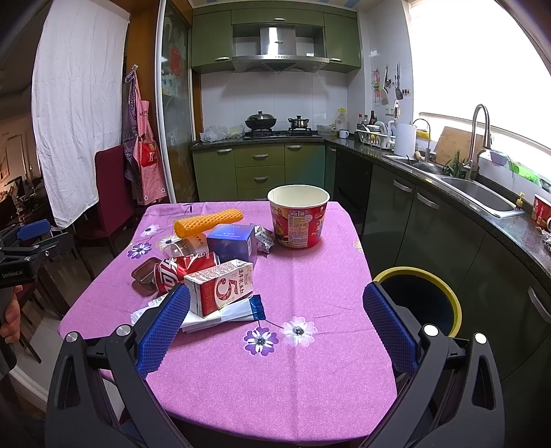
What is the depth value of the bin located at [418, 299]? Reply in plain English. Estimated at 41.9 centimetres.
how far between the bin located at [418, 299] and the point at [219, 139]
Reply in plain English. Roughly 210.1 centimetres in a straight line.
At what distance from the camera does the point at [219, 139] appear? Reply in plain English. The camera is 198.3 centimetres from the point at [219, 139].
i need the depth for the point at [226, 292]
Reply in plain English. 28.9 centimetres or so.
For the point at [334, 198] and the point at [310, 334], which is farther from the camera? Reply in plain English. The point at [334, 198] is the farther one.
